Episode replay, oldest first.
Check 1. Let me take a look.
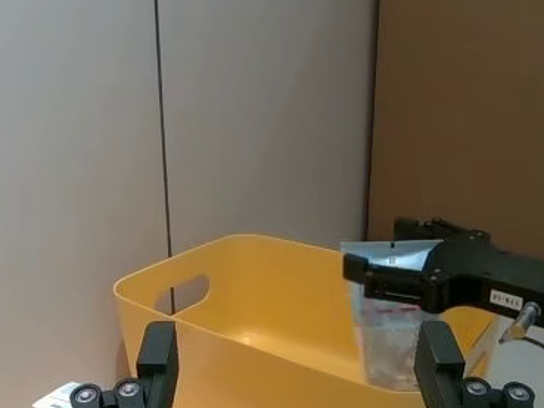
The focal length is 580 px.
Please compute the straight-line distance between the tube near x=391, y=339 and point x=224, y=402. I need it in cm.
13.7
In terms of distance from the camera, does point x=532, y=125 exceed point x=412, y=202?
no
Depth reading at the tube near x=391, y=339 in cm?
43.5
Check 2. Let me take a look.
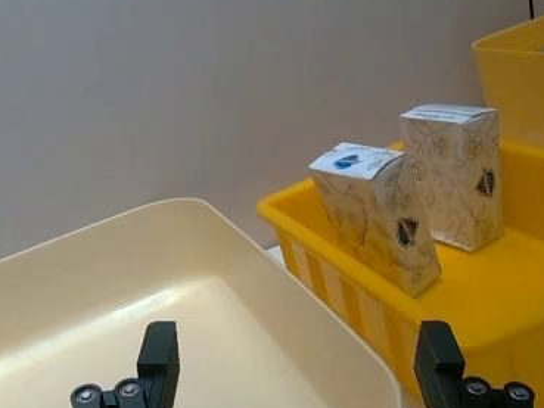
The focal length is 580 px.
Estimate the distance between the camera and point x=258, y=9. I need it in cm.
47.2
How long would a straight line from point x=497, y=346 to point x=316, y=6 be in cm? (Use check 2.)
34.5
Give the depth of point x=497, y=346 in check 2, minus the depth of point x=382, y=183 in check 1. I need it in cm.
-68.9
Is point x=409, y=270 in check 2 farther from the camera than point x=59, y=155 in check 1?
no
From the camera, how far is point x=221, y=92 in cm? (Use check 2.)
47.9
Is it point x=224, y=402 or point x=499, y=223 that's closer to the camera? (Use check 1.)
point x=224, y=402
